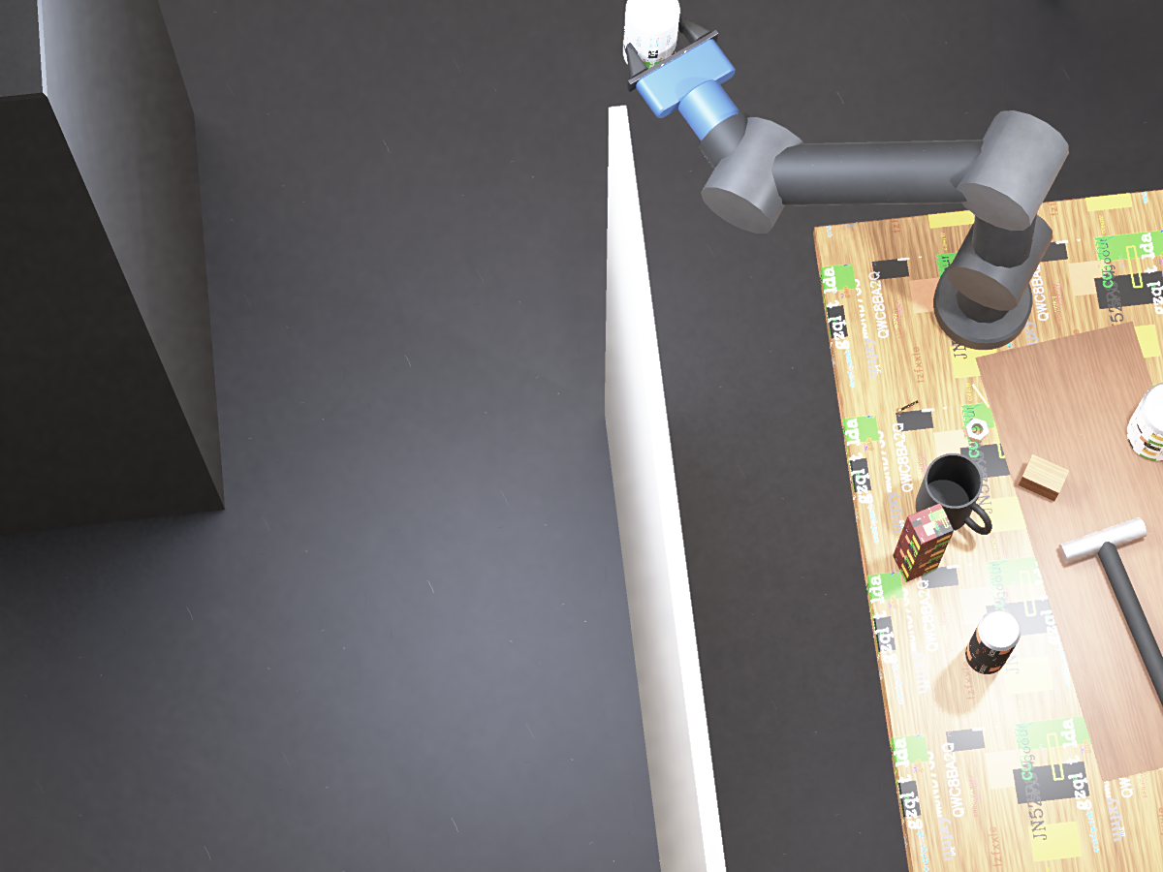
### Order the nut at x=981, y=425 and the spot at x=855, y=569 by distance to the camera: which is closest?
It looks like the nut at x=981, y=425 is nearer.

### Range to the can at x=992, y=641?
It's roughly 11.4 feet from the lens.

### What distance is the block at x=1043, y=478 from the camera at?
Somewhere near 12.0 feet.

### Tell me: the spot at x=492, y=379 or the spot at x=1019, y=287, which is nearer the camera?
That's the spot at x=1019, y=287.

### From where the camera stands, is the spot at x=852, y=564 or the spot at x=859, y=375 closer?
It's the spot at x=859, y=375.

### The can at x=992, y=641 to the spot at x=415, y=162, how far?
My estimate is 5.1 feet.

### Now find how far the nut at x=981, y=425 is from the spot at x=1019, y=287.
My estimate is 0.8 feet.

